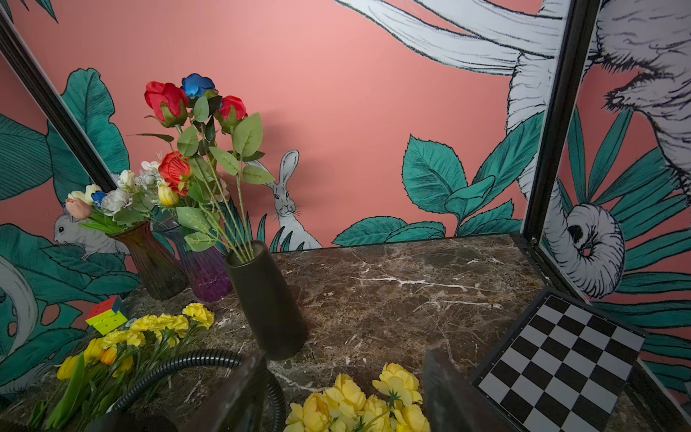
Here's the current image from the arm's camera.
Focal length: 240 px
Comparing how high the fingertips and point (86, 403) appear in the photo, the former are higher.
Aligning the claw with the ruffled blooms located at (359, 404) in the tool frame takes 2 cm to the right and 27 cm down.
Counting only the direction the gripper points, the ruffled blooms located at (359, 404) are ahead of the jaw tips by 13 cm.
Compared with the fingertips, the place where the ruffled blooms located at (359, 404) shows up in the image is lower.
